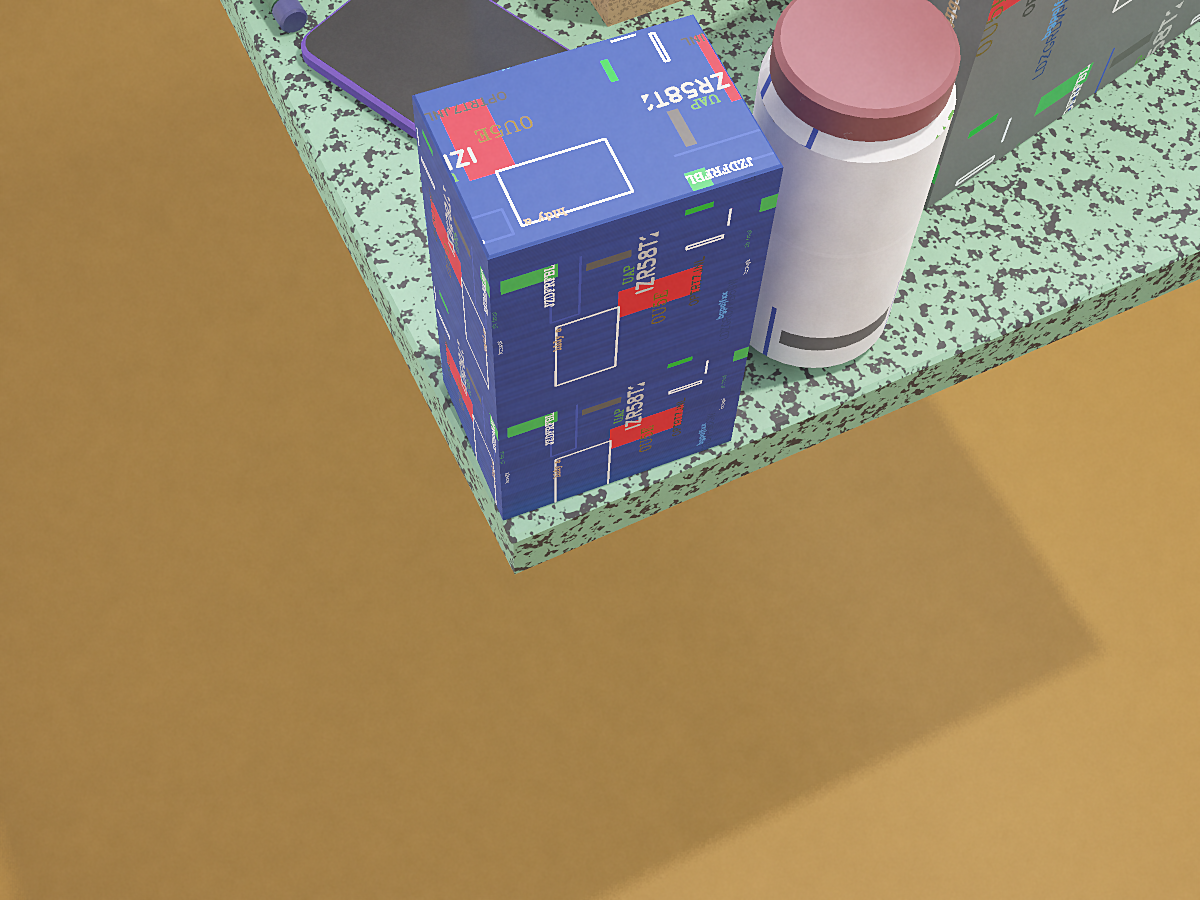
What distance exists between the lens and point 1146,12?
2.188 feet

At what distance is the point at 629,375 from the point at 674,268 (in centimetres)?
5.5

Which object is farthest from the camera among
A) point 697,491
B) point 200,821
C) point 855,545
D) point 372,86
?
point 855,545

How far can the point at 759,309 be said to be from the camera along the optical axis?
0.598 metres

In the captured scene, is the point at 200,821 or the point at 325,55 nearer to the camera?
the point at 325,55

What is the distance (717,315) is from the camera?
0.524m

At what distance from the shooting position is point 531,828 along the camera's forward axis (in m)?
1.331

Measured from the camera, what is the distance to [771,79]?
20.40 inches

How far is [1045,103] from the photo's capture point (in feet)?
2.182

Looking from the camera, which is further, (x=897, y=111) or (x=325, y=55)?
(x=325, y=55)

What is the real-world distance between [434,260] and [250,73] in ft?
4.185

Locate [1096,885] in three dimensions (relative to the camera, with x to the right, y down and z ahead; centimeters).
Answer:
(40.5, 35.5, 132.0)

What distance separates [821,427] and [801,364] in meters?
0.029

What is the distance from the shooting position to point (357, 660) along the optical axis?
140.0 cm

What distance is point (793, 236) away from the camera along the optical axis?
552 mm

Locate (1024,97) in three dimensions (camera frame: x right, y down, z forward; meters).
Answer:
(0.169, -0.140, 0.645)

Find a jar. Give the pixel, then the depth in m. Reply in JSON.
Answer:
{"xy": [848, 166], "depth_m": 0.514}

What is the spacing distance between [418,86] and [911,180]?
0.241 meters
